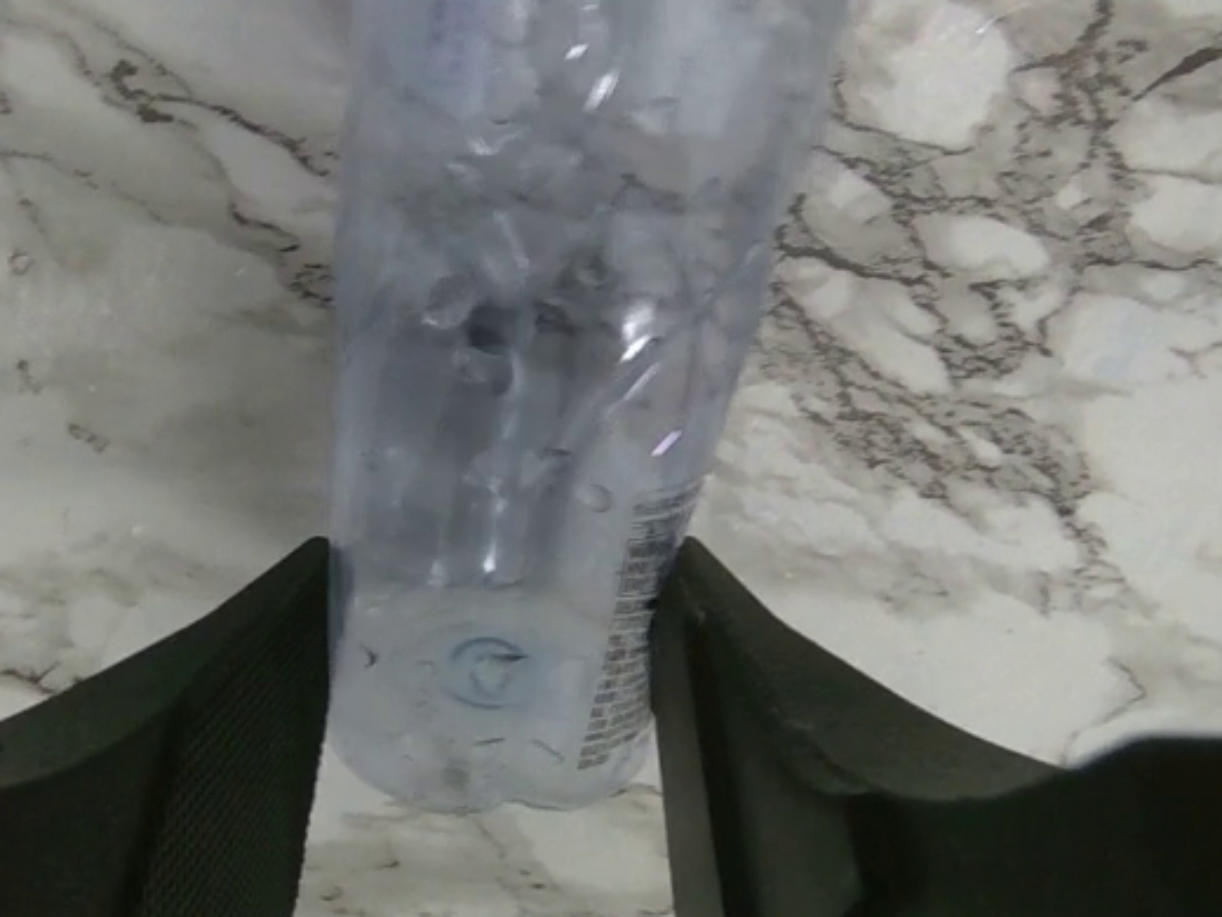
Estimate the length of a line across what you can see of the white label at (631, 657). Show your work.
Real size: about 3.8 cm
Opposite edges: (609, 757), (668, 493)
Size in the image = sqrt((668 - 609)^2 + (757 - 493)^2) = 271 px
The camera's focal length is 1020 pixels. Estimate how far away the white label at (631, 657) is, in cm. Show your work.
Depth = focal length * real size / size in the image = 1020 * 3.8 / 271 = 14.3 cm
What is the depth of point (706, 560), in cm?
13.1
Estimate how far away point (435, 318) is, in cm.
13.7
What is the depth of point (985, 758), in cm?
7.3
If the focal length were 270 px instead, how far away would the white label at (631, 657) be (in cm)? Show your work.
Depth = focal length * real size / size in the image = 270 * 3.8 / 271 = 3.8 cm
